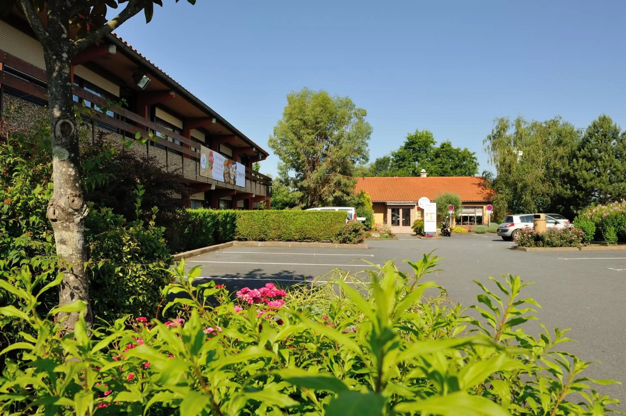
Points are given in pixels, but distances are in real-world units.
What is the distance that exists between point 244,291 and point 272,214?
15713mm

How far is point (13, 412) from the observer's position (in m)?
1.34

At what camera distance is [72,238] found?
229 cm

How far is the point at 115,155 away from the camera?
5.72 meters

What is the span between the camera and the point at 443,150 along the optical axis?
66.8 m

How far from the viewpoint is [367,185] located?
4347 centimetres

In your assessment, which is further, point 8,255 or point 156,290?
point 156,290

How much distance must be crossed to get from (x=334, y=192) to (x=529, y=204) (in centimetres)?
2011

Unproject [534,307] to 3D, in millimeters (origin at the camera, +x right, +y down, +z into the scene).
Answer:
(3665, 1649, 6062)

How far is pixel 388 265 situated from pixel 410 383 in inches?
59.4

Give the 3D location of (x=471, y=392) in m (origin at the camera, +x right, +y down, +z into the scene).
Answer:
(0.47, 0.55, 1.08)

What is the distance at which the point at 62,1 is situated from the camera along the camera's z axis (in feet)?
7.57

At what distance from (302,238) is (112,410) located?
18.2 meters

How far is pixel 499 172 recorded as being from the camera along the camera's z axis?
1522 inches

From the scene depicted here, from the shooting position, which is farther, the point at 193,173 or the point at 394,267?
the point at 193,173

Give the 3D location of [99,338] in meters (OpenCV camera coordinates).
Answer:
(-1.49, 0.91, 2.56)

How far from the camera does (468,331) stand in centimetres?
144

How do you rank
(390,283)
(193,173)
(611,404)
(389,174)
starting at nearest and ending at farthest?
(390,283)
(611,404)
(193,173)
(389,174)

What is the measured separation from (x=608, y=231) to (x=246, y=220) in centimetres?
1804

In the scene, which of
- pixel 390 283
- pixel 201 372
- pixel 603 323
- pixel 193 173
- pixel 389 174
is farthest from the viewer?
pixel 389 174

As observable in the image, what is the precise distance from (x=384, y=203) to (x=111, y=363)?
39.4 meters

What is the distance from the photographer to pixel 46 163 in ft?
11.9
